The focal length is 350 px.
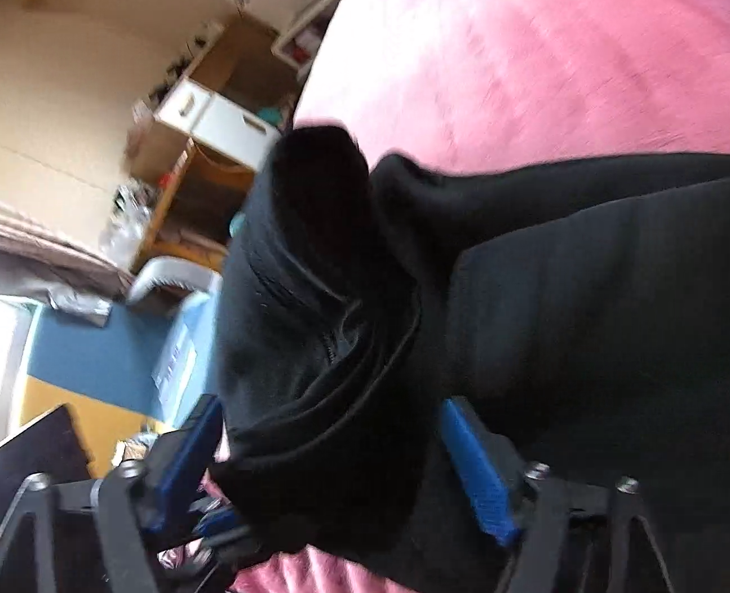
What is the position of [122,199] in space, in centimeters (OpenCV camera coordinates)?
(-113.2, -47.1, 131.3)

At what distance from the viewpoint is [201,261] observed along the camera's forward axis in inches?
45.20

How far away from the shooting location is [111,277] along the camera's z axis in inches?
41.12

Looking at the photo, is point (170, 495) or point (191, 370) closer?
point (170, 495)

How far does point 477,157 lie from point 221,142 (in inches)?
55.67

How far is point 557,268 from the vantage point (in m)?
0.109

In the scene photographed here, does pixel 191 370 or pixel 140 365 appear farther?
pixel 140 365

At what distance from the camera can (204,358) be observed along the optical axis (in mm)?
758

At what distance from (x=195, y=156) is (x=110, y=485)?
4.599 ft

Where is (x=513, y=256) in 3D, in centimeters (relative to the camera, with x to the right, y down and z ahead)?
(5.7, -1.5, 12.4)

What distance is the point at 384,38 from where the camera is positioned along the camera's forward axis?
0.385 metres

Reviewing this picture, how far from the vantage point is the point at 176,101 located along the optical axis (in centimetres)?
115.9

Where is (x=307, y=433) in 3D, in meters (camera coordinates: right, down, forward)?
(-0.019, 0.048, 0.114)

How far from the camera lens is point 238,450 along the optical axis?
11.0cm

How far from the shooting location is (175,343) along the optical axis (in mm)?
997

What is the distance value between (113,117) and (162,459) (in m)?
2.071

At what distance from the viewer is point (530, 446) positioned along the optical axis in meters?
0.111

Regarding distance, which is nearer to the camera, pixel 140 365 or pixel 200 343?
pixel 200 343

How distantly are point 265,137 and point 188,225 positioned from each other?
0.546m

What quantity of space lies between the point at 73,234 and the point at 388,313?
1719mm

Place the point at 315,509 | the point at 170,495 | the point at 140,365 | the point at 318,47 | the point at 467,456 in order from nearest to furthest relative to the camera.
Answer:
the point at 170,495 → the point at 467,456 → the point at 315,509 → the point at 140,365 → the point at 318,47

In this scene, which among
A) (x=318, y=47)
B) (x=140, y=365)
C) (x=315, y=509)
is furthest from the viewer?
(x=318, y=47)

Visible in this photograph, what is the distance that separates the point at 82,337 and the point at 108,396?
9.39 inches
